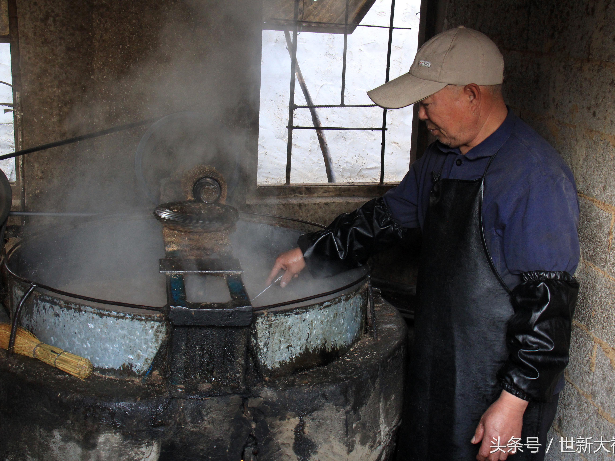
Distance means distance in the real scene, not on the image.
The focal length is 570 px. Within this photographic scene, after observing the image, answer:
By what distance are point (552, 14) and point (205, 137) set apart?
1.90 m

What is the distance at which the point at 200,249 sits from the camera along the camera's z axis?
7.92ft

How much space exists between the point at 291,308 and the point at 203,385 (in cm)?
41

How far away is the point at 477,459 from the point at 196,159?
206 centimetres

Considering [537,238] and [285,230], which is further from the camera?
[285,230]

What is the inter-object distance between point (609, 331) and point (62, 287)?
2600 mm

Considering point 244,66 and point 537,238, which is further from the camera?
point 244,66

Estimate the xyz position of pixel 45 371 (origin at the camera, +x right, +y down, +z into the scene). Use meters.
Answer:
(-0.94, 0.50, 2.06)

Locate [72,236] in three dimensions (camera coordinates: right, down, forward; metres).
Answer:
(-1.19, 0.03, 2.90)

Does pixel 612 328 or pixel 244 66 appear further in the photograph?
pixel 244 66

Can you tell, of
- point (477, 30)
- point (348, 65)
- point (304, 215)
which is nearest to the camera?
point (477, 30)

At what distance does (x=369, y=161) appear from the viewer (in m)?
13.8

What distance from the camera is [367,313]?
2.59 m

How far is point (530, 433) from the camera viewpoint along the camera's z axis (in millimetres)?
2144

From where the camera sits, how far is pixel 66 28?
323 centimetres

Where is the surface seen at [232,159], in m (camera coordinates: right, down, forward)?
(-0.44, -0.41, 3.35)

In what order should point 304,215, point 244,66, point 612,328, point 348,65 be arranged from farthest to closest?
point 348,65 > point 304,215 > point 244,66 > point 612,328

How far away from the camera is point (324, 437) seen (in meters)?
2.13

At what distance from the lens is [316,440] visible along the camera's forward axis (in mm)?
2119

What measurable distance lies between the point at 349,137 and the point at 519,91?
9.81 m

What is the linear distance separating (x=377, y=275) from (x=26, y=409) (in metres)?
3.13

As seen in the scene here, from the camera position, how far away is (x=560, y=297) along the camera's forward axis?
1.87 m

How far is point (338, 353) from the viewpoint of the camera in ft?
7.70
